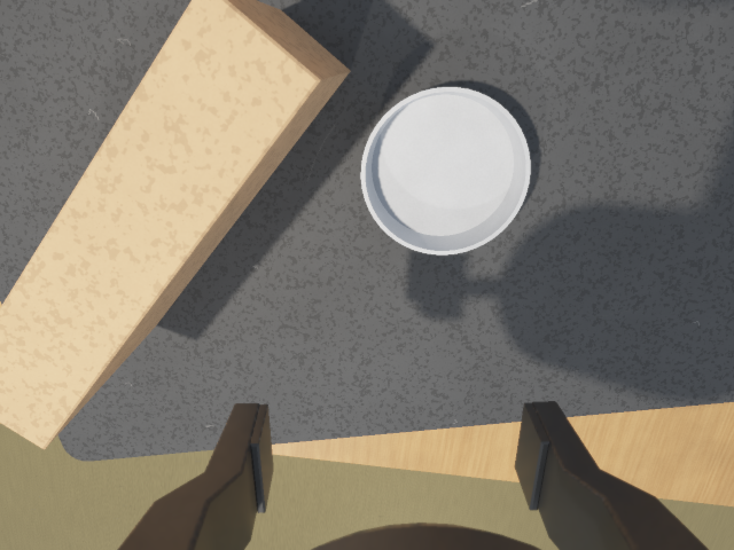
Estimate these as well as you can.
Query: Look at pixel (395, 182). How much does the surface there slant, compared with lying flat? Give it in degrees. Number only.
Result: 0
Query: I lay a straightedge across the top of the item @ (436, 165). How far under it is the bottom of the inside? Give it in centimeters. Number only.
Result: 1.6
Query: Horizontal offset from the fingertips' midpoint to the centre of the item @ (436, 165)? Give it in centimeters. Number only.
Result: 5.3
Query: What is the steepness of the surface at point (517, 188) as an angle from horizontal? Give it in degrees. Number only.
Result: 82
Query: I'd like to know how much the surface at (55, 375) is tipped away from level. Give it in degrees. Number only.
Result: 0
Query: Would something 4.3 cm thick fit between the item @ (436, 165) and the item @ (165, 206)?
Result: No.
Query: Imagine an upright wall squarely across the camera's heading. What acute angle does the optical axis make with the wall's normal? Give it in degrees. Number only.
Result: 68
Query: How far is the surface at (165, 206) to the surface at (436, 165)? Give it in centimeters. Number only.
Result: 12.6
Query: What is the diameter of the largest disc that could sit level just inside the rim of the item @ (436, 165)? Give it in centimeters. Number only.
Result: 6.7
